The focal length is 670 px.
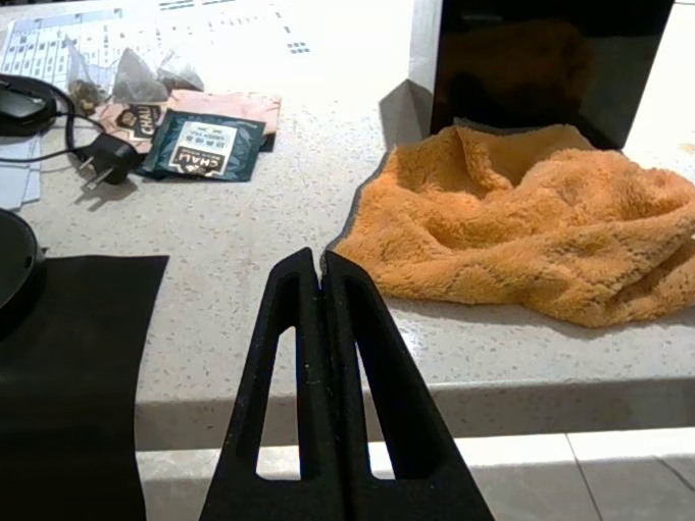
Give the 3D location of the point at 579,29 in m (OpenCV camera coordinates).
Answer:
(0.130, -0.132, 0.411)

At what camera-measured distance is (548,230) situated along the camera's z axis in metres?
0.354

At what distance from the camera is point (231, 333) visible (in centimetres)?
31.2

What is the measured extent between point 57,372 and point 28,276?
0.057 metres

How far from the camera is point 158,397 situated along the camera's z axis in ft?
0.902

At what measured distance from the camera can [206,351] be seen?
30.0 cm

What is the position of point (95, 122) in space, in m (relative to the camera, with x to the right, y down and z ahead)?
(-0.184, -0.100, 0.473)

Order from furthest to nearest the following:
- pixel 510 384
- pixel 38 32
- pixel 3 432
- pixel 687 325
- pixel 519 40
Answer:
pixel 38 32 → pixel 519 40 → pixel 687 325 → pixel 510 384 → pixel 3 432

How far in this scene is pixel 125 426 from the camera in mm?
265

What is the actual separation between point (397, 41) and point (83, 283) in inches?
15.72

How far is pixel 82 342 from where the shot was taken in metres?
0.296

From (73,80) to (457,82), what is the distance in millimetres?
306

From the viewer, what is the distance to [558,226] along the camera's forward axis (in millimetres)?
362

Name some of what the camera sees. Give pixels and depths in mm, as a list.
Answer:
- dark green packets [204,147]: 444 mm
- small pale pouches [138,77]: 513 mm

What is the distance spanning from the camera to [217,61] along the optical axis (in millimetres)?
599

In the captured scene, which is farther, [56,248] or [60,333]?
[56,248]

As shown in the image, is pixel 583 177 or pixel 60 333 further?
pixel 583 177

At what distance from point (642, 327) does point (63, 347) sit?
0.269 m
